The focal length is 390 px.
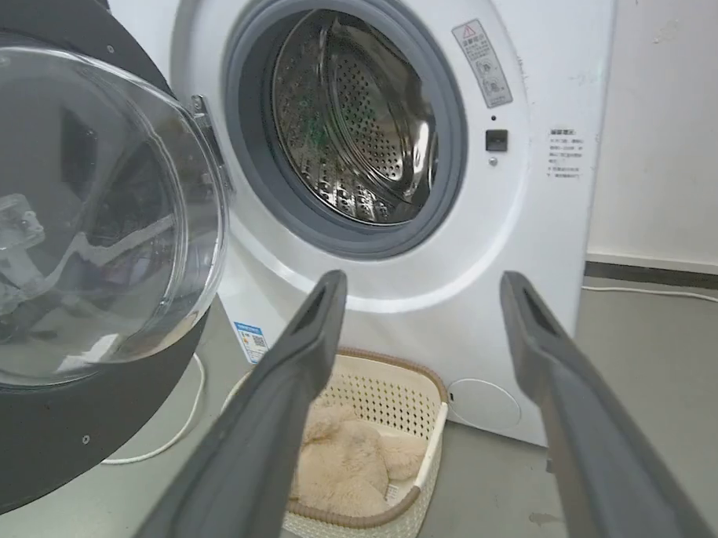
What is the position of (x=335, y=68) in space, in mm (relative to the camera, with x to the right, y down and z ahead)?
(-42, -349, 667)

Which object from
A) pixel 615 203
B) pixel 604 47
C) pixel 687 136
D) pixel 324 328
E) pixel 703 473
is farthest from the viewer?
pixel 615 203

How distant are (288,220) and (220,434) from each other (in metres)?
0.536

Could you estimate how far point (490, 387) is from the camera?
1.753 ft

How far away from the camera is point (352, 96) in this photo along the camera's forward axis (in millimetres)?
733

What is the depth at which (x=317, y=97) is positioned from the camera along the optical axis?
26.14 inches

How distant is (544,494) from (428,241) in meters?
0.405

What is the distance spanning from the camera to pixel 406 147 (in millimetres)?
817

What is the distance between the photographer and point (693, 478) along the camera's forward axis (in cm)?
48.4

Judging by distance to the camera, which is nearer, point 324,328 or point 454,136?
point 324,328

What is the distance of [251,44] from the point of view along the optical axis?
18.30 inches

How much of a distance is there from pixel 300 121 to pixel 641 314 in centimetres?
80.4

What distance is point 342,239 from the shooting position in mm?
565

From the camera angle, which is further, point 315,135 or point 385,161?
point 385,161

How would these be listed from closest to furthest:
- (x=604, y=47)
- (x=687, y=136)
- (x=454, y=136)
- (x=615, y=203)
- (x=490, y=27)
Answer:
(x=604, y=47), (x=490, y=27), (x=454, y=136), (x=687, y=136), (x=615, y=203)

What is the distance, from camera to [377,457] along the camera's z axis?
53.8 cm

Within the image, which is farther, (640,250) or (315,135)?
(640,250)

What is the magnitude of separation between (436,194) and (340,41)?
1.260 feet

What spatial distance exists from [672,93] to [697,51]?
0.077m

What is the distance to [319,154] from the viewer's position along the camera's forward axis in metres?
0.697

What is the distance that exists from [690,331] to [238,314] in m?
0.906

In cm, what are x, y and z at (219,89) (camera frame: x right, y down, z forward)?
(-18.4, -23.8, 52.5)

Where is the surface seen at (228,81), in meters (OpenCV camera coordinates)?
(-0.166, -0.240, 0.507)
